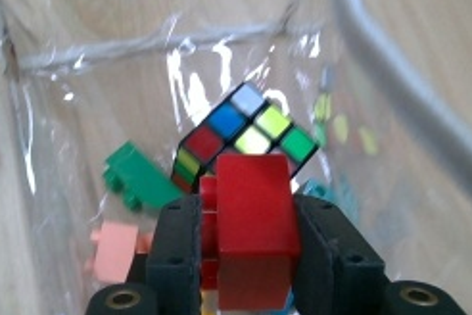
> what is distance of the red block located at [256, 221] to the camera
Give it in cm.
9.7cm.
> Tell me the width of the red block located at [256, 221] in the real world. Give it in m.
0.017m.
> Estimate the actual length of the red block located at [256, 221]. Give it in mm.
42mm.
